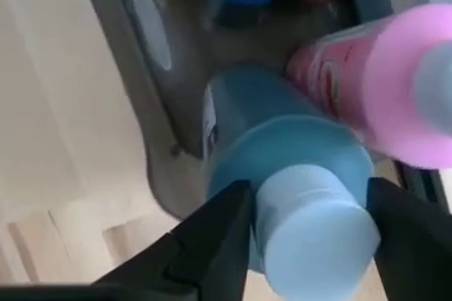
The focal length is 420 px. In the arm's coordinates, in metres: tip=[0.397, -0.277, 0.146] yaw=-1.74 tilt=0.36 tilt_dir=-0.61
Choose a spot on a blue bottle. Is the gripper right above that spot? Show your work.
Blue bottle: at (277, 146)
Where the gripper would land: (316, 194)
Offset right in the image ~ -0.010 m
Offset up in the image ~ 0.012 m
Image right, in the arm's axes = (cos(yaw), sin(yaw)) = (cos(-1.74), sin(-1.74)) = (-0.168, -0.986)
Image up, in the arm's axes = (-sin(yaw), cos(yaw)) = (0.986, -0.168)
Move = offset right * image right + offset up * image up = -0.010 * (-0.168, -0.986) + 0.012 * (0.986, -0.168) = (0.014, 0.008) m
New position = tip + move = (0.397, -0.277) + (0.014, 0.008) = (0.411, -0.269) m
Length of the move = sqrt(0.014**2 + 0.008**2) = 0.016 m
Lined up (within 0.02 m)? 0.016 < 0.02, so yes
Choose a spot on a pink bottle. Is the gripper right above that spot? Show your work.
Pink bottle: at (441, 88)
Where the gripper would land: (316, 194)
Offset right in the image ~ 0.030 m
Offset up in the image ~ 0.027 m
Image right, in the arm's axes = (cos(yaw), sin(yaw)) = (cos(-1.74), sin(-1.74)) = (-0.168, -0.986)
Image up, in the arm's axes = (-sin(yaw), cos(yaw)) = (0.986, -0.168)
Move = offset right * image right + offset up * image up = 0.030 * (-0.168, -0.986) + 0.027 * (0.986, -0.168) = (0.022, -0.034) m
New position = tip + move = (0.397, -0.277) + (0.022, -0.034) = (0.419, -0.311) m
Length of the move = sqrt(0.022**2 + (-0.034)**2) = 0.040 m
Lined up (within 0.02 m)? 0.040 >= 0.02, so no
